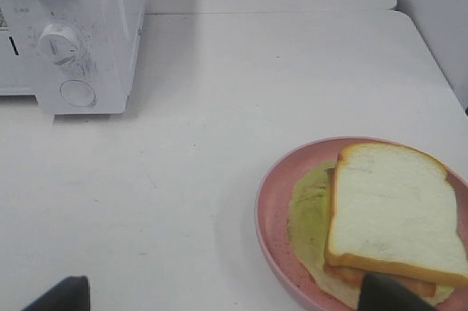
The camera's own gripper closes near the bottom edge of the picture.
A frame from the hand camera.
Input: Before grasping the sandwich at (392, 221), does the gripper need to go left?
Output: no
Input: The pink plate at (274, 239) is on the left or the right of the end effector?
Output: right
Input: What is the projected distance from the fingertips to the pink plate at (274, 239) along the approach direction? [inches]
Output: 10.8 inches
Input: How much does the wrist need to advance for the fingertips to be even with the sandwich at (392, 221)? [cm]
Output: 23.9 centimetres
